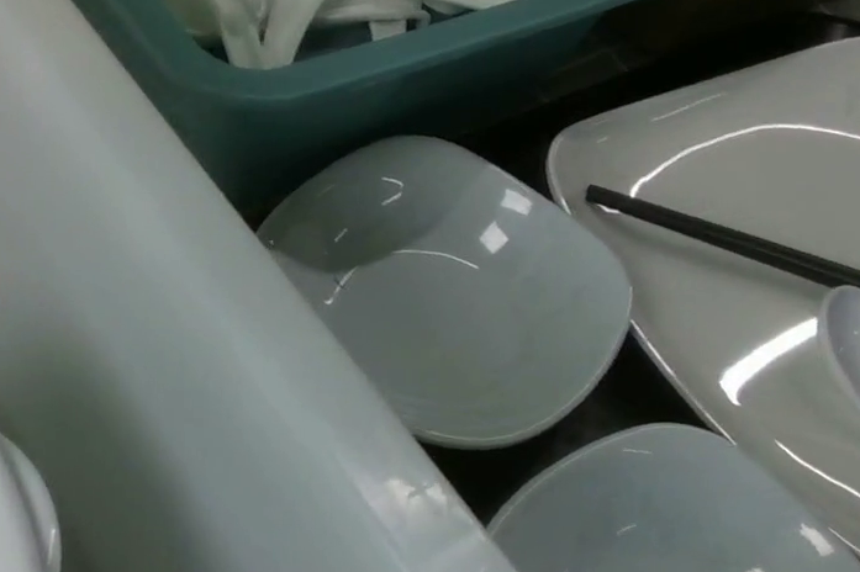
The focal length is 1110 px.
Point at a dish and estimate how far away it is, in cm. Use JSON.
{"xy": [468, 292], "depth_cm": 42.3}
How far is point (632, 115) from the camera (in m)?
0.484
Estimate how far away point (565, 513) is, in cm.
36.5
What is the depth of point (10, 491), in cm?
21.8
